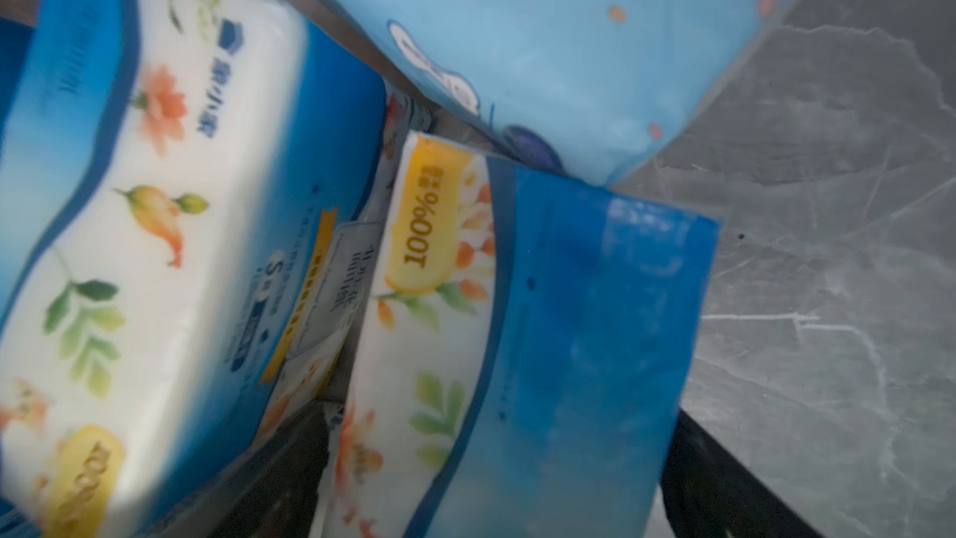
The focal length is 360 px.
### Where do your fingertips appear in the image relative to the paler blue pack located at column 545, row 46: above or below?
Below

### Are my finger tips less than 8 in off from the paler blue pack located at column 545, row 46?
Yes

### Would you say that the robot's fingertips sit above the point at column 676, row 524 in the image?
Yes

